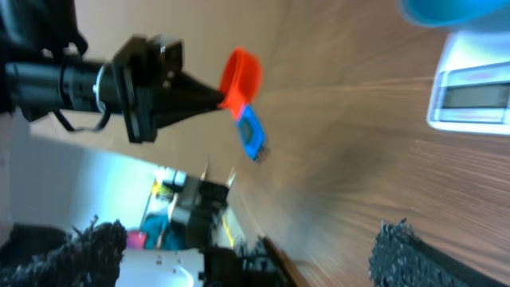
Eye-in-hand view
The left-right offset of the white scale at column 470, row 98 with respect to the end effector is 21 cm to the right.
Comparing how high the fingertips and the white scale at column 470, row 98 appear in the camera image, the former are lower.
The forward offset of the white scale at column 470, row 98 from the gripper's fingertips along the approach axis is 18 cm.
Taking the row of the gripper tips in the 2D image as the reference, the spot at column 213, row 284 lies below it.
